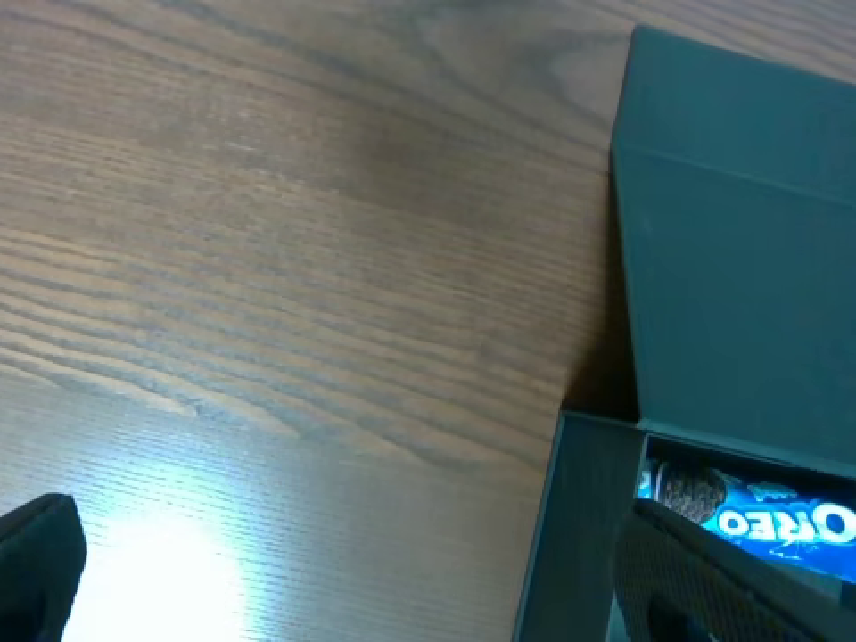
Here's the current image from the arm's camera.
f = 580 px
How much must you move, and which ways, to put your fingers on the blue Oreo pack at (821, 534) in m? Estimate: 0.26 m to the right, 0.17 m down and 0.16 m forward.
